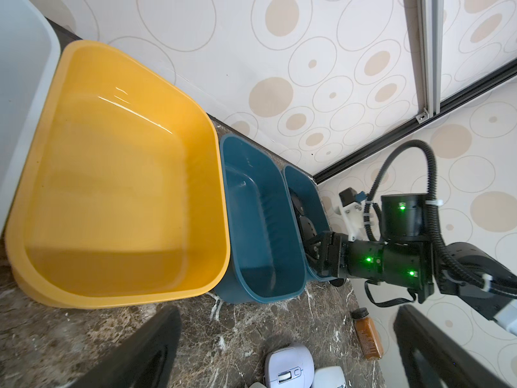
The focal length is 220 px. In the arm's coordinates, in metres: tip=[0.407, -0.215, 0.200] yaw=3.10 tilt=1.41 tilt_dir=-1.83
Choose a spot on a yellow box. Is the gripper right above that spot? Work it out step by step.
Yellow box: pixel (117, 235)
Going straight down, the gripper lands at: (98, 374)
Offset right in the picture ≈ -0.043 m (as if seen from straight overhead; perspective puts the point's pixel right of the landing spot)
Offset up in the picture ≈ 0.098 m
Picture right, in the arm's axes = (cos(yaw), sin(yaw)) = (cos(3.10), sin(3.10)) = (-0.999, 0.042)
Picture up, in the arm's axes = (-sin(yaw), cos(yaw)) = (-0.042, -0.999)
Move = offset right × picture right + offset up × picture up = -0.043 × (-0.999, 0.042) + 0.098 × (-0.042, -0.999) = (0.039, -0.100) m
Target = tip + move = (0.407, -0.215) + (0.039, -0.100) = (0.446, -0.315) m
Distance to move = √(0.039² + (-0.100)²) = 0.107 m
Lined up (within 0.02 m)? 0.107 ≥ 0.02, so no
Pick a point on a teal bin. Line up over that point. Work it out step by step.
Teal bin: pixel (266, 275)
Going straight down, the gripper lands at: (98, 374)
Offset right in the picture ≈ 0.177 m
Offset up in the picture ≈ 0.150 m
Picture right, in the arm's axes = (cos(yaw), sin(yaw)) = (cos(3.10), sin(3.10)) = (-0.999, 0.042)
Picture up, in the arm's axes = (-sin(yaw), cos(yaw)) = (-0.042, -0.999)
Move = offset right × picture right + offset up × picture up = 0.177 × (-0.999, 0.042) + 0.150 × (-0.042, -0.999) = (-0.183, -0.142) m
Target = tip + move = (0.407, -0.215) + (-0.183, -0.142) = (0.224, -0.357) m
Distance to move = √((-0.183)² + (-0.142)²) = 0.232 m
Lined up to begin with (within 0.02 m)? 0.232 ≥ 0.02, so no
